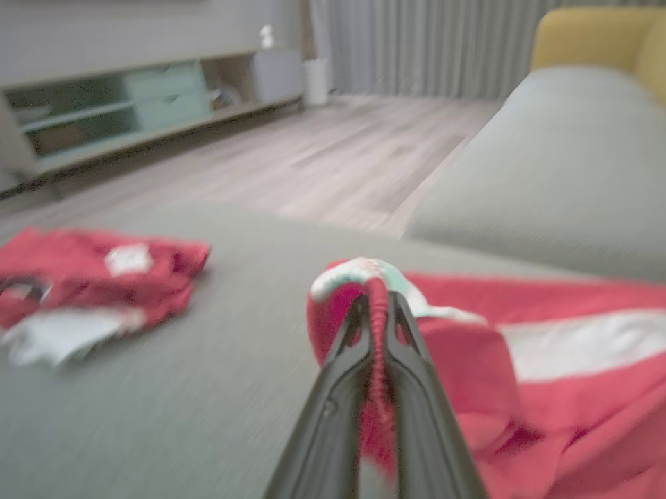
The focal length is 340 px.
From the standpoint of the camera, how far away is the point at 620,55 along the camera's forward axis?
1890 millimetres

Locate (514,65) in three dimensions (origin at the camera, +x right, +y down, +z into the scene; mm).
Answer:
(1584, -1617, 2930)

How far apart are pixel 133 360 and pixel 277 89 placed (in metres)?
2.789

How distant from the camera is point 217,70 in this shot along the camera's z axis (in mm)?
2648

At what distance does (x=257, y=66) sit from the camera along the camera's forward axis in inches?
99.60

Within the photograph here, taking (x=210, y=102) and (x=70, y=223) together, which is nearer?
(x=70, y=223)

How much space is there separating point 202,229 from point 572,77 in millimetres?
1862

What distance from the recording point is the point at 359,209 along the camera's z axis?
1359 millimetres

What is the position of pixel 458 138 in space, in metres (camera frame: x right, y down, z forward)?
(0.773, -0.683, 2.081)

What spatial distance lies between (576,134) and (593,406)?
2.453ft

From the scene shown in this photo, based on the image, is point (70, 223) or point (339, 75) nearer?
point (70, 223)

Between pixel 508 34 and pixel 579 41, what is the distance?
1009mm

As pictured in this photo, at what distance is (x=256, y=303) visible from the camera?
1.010ft

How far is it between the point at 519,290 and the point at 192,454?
0.247m

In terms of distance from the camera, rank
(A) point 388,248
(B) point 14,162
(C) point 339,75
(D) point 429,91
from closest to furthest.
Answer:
1. (A) point 388,248
2. (B) point 14,162
3. (D) point 429,91
4. (C) point 339,75

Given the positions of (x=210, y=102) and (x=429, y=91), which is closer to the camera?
(x=210, y=102)

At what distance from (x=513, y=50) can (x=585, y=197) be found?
315.6cm

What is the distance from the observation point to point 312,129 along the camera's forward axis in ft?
8.339

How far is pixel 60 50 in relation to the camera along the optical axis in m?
1.919

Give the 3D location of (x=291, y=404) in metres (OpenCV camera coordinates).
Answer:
(-0.027, 0.099, 0.215)

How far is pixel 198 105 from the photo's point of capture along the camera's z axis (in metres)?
2.231

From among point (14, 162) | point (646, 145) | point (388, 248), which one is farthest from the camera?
point (14, 162)

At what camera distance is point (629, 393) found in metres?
0.160
